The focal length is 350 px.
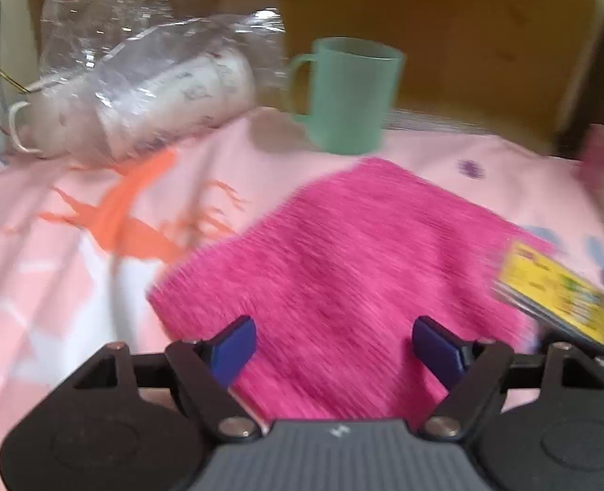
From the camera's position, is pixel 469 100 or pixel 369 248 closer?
pixel 369 248

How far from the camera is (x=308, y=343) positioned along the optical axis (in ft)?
0.449

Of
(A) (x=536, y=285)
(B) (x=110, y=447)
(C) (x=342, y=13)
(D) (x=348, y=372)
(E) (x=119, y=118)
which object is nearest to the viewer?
(B) (x=110, y=447)

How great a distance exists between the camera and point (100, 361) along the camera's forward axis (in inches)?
3.27

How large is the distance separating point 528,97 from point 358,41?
0.814 feet

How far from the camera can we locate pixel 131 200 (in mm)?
206

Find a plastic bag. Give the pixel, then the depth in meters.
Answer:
[144,75], 0.261 meters

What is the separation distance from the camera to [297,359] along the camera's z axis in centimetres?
13.2

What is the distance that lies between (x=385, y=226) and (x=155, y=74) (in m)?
0.243

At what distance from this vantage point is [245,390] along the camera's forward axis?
125mm

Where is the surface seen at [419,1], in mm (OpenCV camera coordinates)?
(118, -263, 289)

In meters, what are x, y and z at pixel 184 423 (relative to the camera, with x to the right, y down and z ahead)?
(-0.024, 0.035, 0.060)

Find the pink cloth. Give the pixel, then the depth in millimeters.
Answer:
(340, 281), 156 millimeters

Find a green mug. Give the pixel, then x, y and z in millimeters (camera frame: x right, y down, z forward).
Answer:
[350, 94], at (40, -132, 281)

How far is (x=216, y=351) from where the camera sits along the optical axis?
0.106 m

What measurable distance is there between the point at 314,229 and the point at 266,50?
228 millimetres

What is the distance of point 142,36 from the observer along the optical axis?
0.253 m

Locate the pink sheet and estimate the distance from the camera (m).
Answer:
(51, 276), 0.150 m

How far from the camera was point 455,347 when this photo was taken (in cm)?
10.2

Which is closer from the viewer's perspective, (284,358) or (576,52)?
(284,358)

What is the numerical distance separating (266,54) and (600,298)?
0.351 m
